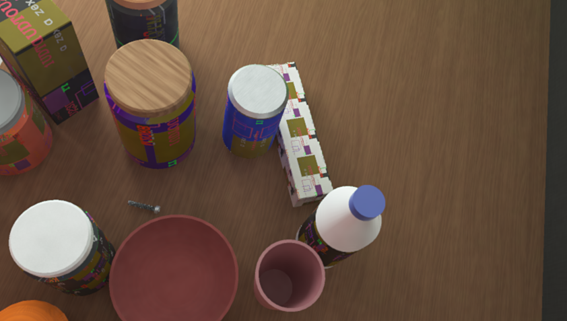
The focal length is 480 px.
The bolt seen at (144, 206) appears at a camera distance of 560 mm.
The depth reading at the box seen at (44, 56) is 476 mm.
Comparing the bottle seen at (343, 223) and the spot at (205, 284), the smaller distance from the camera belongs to the bottle seen at (343, 223).
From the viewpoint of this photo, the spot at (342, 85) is 676 mm away.
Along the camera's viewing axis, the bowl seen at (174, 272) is 541 mm out.
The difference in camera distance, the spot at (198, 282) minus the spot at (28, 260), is 146 mm.
